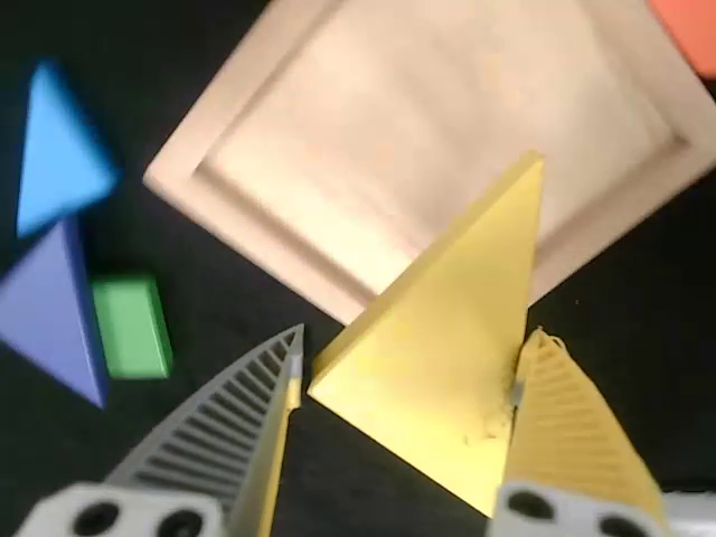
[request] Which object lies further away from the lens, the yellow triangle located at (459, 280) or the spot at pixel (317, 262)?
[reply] The spot at pixel (317, 262).
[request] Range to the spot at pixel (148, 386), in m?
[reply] 0.189m.
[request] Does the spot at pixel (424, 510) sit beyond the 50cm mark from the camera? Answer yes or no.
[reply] No.
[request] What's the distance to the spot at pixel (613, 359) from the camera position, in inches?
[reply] 7.5in.
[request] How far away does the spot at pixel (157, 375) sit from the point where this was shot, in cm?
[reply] 17.7cm.
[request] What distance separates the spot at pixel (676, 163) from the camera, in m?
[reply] 0.150m.
